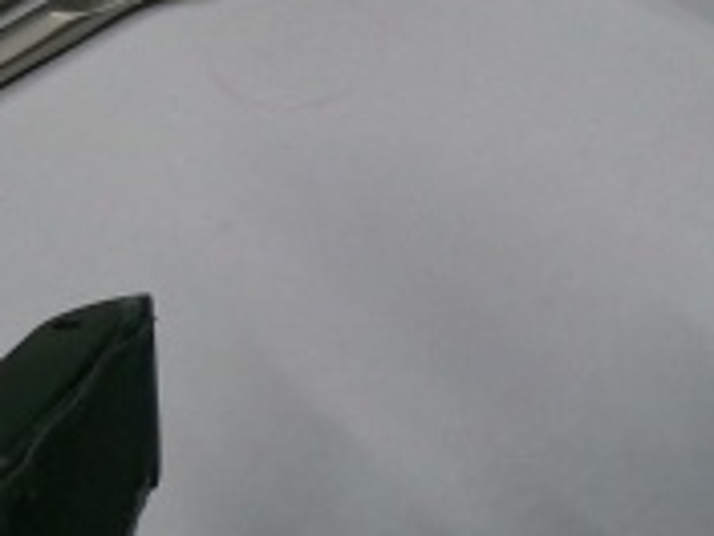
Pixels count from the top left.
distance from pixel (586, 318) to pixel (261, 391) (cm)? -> 5.4 centimeters.
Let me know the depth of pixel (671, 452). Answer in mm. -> 129 millimeters.
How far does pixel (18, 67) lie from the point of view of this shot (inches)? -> 7.6 inches.
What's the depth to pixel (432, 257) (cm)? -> 15.5 centimeters.
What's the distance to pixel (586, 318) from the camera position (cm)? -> 14.5 centimeters.
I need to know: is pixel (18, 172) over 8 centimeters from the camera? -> Yes.
